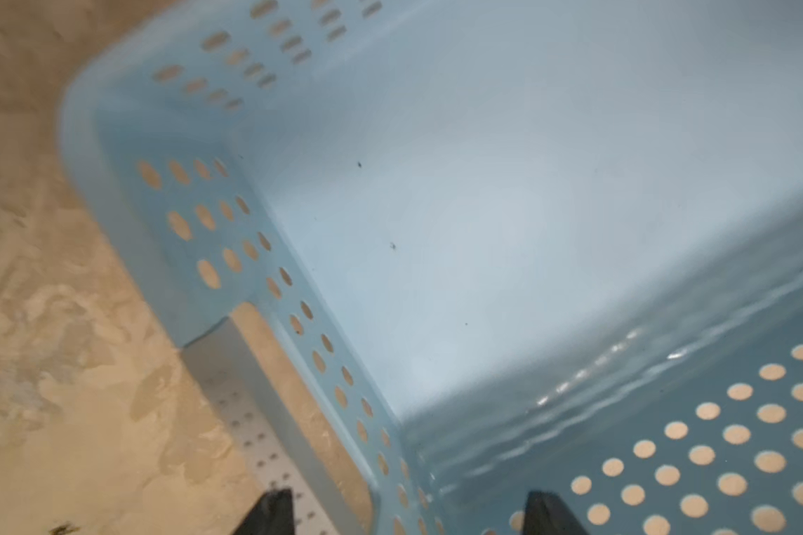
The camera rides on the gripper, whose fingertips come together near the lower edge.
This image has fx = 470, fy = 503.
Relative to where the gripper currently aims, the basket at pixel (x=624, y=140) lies 0.086 meters right and 0.038 meters up.
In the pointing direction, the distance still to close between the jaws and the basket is 0.128 meters.
